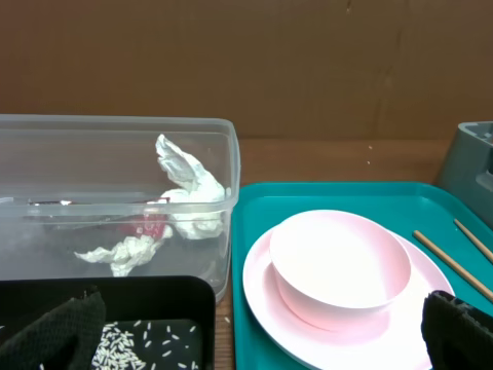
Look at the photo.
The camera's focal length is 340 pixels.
Q: tool tip to the smaller pink dish near (342, 267), distance please
A: 23.5 cm
